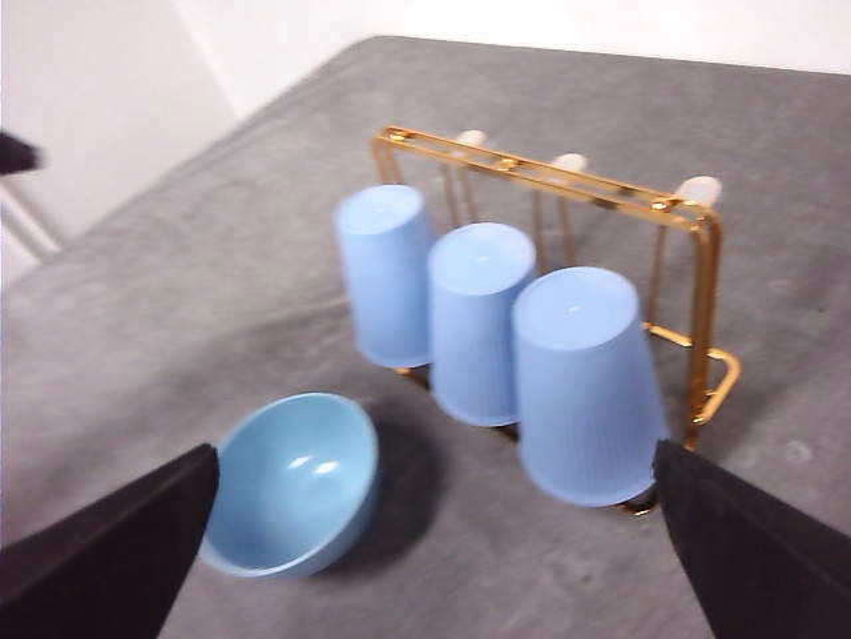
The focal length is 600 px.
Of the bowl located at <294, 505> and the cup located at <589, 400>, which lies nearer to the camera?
the cup
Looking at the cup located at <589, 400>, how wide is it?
6.7 centimetres
